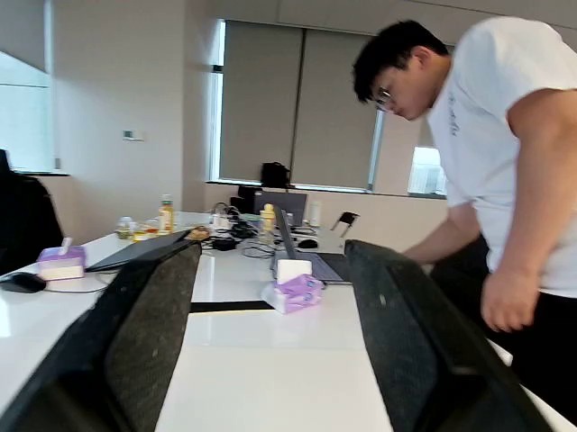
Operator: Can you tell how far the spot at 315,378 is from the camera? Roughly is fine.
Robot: Somewhere near 17 inches.
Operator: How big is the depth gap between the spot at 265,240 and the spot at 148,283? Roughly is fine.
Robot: Estimated 46 inches.
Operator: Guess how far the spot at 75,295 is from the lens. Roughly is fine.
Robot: Estimated at 25 inches.
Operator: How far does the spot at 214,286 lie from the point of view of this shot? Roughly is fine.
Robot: It's 29 inches away.
